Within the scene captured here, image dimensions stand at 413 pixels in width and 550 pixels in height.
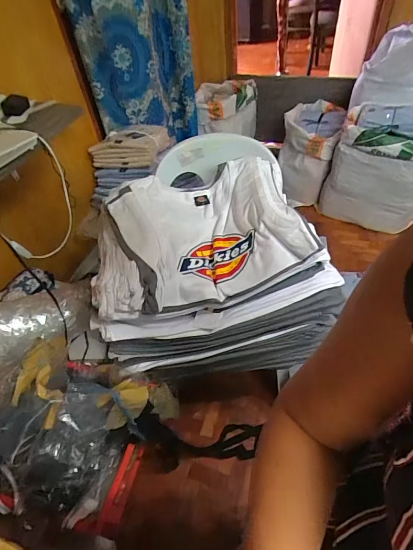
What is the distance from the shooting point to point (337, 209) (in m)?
1.715

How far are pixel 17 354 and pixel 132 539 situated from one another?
2.194ft

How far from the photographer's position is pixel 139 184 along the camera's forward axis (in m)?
0.860

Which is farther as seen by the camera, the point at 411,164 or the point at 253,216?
the point at 411,164

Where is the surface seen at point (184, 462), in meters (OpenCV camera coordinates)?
(-0.073, 0.614, 1.116)

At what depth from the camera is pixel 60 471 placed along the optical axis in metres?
0.690

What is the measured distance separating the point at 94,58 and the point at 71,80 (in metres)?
0.114

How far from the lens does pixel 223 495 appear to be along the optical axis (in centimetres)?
109.6

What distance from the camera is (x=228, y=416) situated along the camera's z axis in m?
1.225

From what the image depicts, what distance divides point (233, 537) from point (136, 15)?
1762 mm

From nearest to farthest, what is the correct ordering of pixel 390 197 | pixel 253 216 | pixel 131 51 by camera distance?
pixel 253 216 → pixel 131 51 → pixel 390 197

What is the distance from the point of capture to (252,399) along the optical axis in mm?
1256

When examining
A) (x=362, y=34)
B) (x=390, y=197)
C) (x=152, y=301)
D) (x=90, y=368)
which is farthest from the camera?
(x=362, y=34)

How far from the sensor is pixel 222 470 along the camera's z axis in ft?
3.679

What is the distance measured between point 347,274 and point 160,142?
33.46 inches

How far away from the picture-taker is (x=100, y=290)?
71.7 cm

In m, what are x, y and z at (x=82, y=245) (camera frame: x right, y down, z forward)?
(-0.437, -0.102, 1.199)

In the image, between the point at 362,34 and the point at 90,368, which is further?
the point at 362,34

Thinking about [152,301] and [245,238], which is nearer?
[152,301]

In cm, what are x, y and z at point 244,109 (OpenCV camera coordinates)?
(20.1, -87.7, 180.6)

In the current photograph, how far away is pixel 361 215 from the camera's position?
167.8 cm

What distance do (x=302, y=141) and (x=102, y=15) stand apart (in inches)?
41.28

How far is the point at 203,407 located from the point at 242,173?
84.9cm
